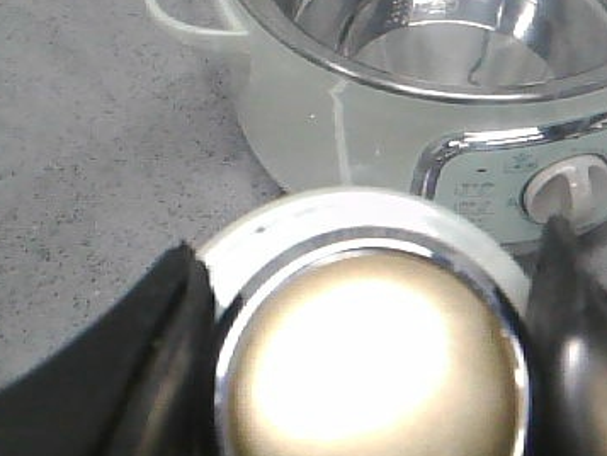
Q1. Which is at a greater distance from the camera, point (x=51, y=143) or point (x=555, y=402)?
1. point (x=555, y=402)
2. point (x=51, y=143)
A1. 2

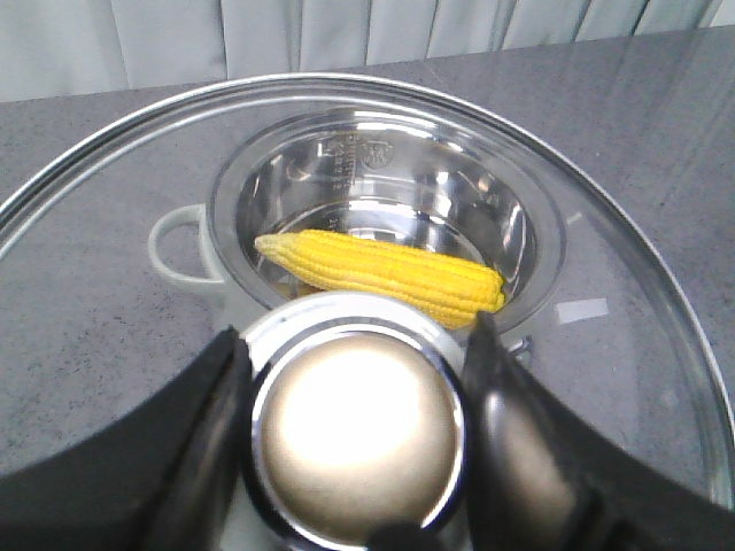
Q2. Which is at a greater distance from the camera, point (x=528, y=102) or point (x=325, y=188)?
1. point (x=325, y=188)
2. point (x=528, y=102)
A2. 2

